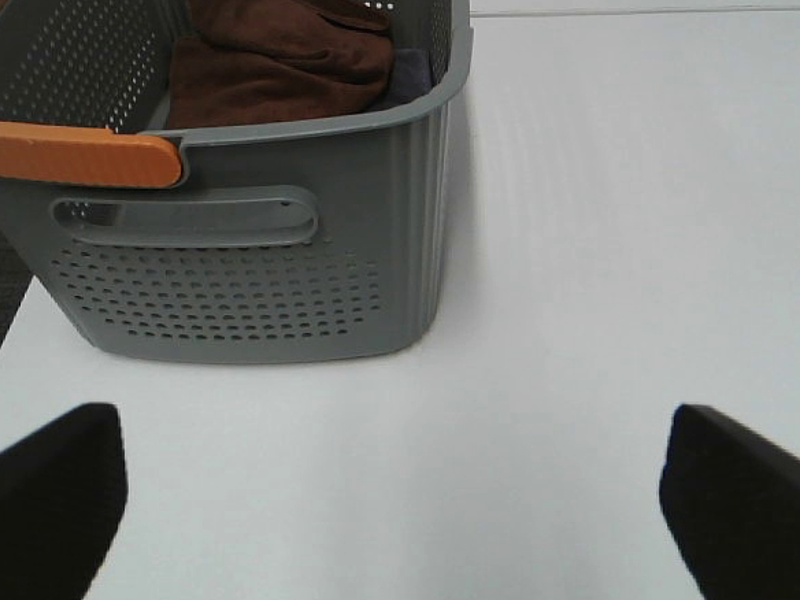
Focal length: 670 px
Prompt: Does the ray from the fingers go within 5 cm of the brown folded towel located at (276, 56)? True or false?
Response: false

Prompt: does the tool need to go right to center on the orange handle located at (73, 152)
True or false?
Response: false

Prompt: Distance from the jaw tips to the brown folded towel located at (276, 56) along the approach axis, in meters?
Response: roughly 0.411 m

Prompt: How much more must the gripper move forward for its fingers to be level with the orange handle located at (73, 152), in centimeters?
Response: roughly 15.0 cm

